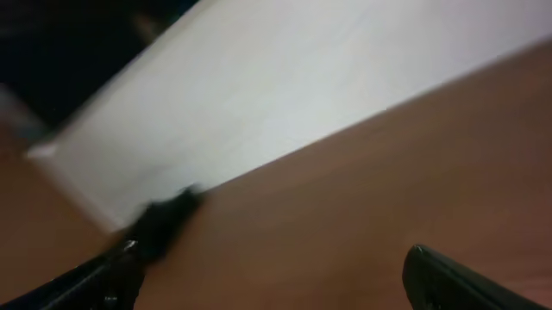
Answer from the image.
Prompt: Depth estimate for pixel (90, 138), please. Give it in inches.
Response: 34 inches

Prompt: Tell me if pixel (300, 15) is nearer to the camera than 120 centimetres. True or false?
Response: true

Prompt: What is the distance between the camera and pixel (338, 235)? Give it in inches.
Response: 14 inches

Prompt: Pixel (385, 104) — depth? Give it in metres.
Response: 0.58 metres

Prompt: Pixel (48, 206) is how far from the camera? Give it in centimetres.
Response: 91 centimetres

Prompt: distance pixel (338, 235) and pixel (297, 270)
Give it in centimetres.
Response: 7 centimetres

